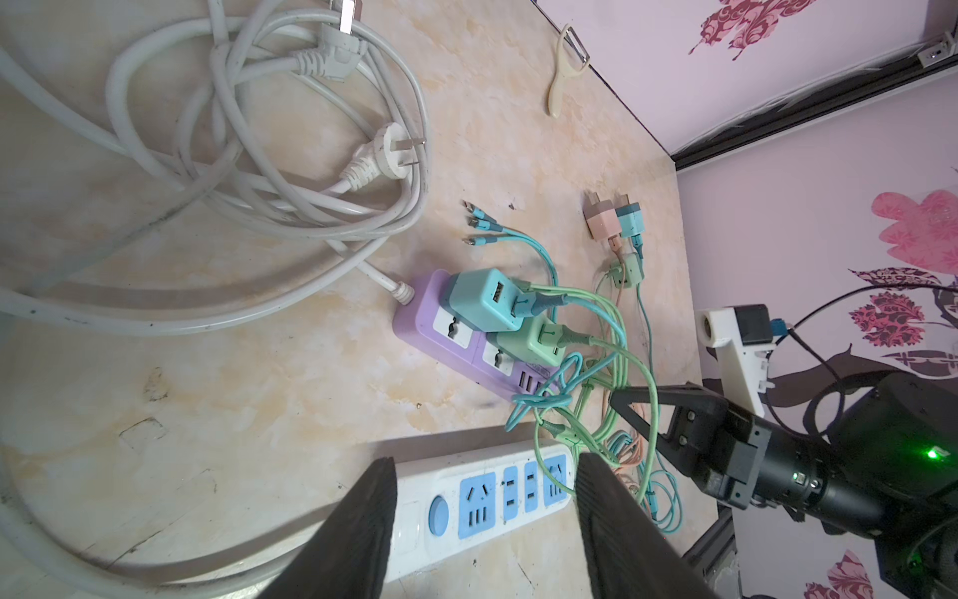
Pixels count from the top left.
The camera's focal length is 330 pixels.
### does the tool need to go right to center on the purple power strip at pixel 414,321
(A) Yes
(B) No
(B)

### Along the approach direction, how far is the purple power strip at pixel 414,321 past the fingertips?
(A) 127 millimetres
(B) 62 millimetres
(A)

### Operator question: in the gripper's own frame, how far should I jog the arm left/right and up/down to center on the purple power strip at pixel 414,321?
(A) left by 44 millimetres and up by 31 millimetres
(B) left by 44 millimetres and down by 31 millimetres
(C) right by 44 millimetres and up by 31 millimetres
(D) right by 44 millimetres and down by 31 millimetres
(B)

